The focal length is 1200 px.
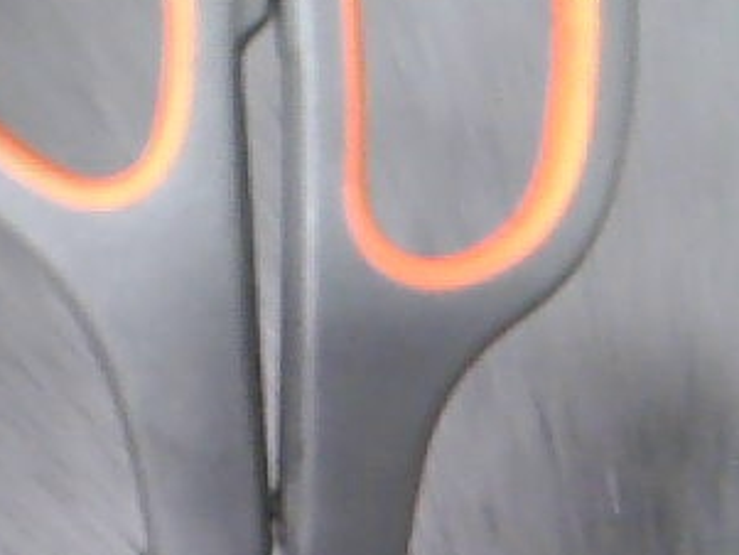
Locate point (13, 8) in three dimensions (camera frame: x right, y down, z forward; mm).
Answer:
(-89, -67, 297)

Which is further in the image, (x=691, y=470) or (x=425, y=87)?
(x=425, y=87)

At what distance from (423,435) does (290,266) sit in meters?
0.021

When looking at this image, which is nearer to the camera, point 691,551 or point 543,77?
point 691,551

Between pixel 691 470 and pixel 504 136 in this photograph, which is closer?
pixel 691 470

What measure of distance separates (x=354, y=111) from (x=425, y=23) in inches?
8.05

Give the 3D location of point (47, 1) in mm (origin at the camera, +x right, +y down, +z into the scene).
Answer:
(-80, -69, 299)

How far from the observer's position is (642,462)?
0.273 meters

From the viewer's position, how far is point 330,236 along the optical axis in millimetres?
111

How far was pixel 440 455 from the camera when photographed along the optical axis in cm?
26.7

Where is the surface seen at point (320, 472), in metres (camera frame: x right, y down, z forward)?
(-0.005, 0.018, 0.111)

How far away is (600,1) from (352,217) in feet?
0.113

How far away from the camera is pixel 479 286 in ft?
0.382

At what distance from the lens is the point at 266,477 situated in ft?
0.367

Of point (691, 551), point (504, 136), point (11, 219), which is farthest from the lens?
point (504, 136)

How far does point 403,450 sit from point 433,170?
0.611 ft

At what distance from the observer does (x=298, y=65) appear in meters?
0.111

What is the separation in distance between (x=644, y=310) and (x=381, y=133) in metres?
0.075

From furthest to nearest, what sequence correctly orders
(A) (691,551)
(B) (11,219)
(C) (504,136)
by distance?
(C) (504,136), (A) (691,551), (B) (11,219)

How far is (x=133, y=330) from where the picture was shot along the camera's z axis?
0.355 feet

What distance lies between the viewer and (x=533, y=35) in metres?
0.311

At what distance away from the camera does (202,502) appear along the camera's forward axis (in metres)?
0.109
